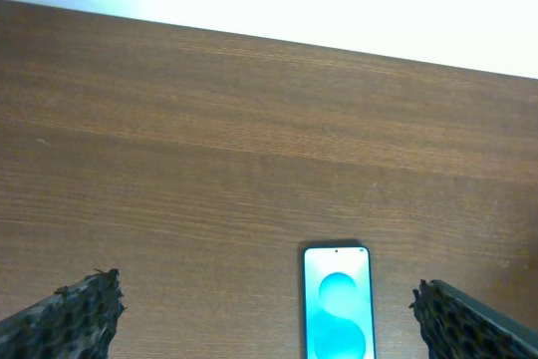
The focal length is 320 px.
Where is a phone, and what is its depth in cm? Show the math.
Pixel: (337, 263)
Edges: (302, 302), (372, 299)
Apparent size = √((372 - 302)² + (302 - 299)²) = 70 px
Physical size ≈ 7.8 cm
Distance = focal length × physical size / apparent size = 320 × 7.8 / 70 = 35.7 cm
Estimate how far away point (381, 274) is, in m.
0.371
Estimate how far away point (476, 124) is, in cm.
42.0
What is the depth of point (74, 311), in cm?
7.9
